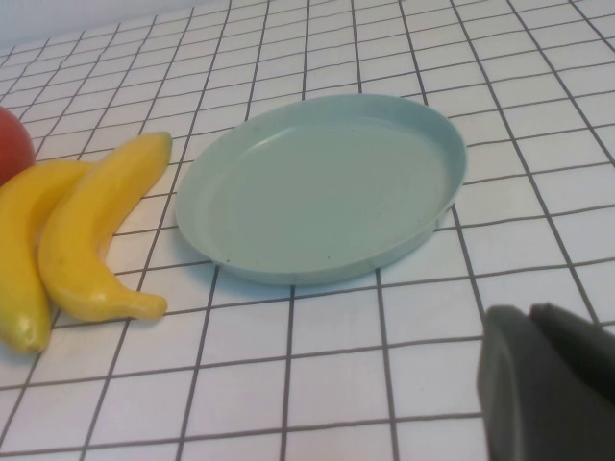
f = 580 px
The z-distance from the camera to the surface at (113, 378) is 323 millimetres.
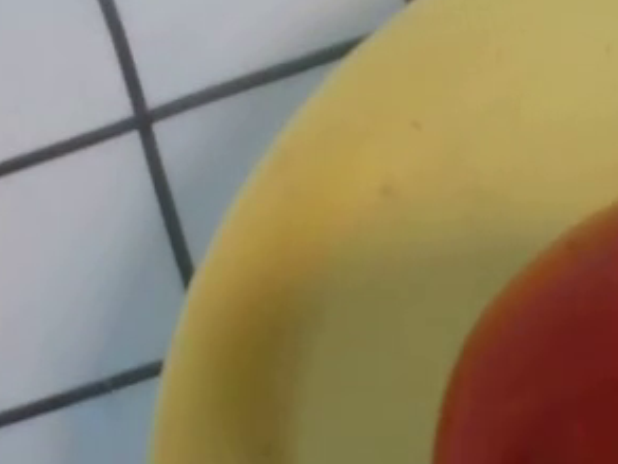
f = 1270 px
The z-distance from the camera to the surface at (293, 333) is 197 millimetres.
